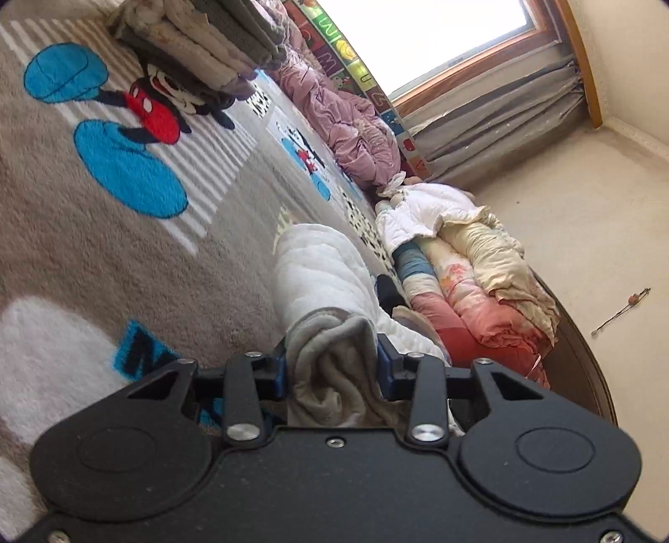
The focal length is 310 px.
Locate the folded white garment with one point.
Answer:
(322, 267)

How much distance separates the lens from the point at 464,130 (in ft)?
5.43

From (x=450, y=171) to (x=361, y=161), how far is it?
79.5 centimetres

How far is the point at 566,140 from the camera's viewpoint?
1675mm

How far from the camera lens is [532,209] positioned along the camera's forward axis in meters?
1.59

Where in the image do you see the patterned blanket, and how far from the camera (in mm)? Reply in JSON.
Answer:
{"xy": [104, 234], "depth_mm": 142}

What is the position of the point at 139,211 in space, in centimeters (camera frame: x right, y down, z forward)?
(-13.1, -3.8, 17.5)

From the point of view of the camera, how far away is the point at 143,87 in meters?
0.24

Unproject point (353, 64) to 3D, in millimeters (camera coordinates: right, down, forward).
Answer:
(92, -1091, 1404)

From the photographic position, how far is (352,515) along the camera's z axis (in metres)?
0.04

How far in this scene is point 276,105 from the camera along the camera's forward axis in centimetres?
83.2

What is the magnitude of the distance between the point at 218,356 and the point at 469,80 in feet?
6.54

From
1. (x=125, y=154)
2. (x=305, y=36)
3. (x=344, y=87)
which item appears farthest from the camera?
(x=344, y=87)

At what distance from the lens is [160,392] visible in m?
0.08

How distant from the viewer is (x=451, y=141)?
1709mm

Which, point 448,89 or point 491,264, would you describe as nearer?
point 491,264

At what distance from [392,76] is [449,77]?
34.4 cm

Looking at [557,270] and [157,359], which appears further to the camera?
[557,270]

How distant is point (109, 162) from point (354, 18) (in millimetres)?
1775

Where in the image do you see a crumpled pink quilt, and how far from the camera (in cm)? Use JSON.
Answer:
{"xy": [351, 125], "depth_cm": 142.3}
